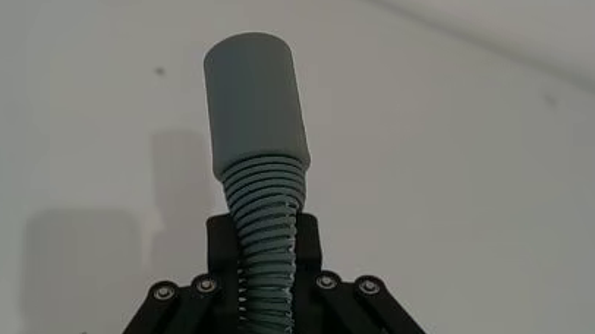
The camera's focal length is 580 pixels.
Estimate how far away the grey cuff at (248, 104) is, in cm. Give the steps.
Real span ≈ 2.8 cm
Edges: (209, 110), (299, 97)
Apparent span = √((299 − 209)² + (110 − 97)²) = 91 px
Depth = focal length × real span ÷ apparent span = 580 × 2.8 ÷ 91 = 17.8 cm
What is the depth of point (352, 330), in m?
0.140
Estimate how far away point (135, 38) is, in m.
0.304
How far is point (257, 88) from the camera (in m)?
0.173
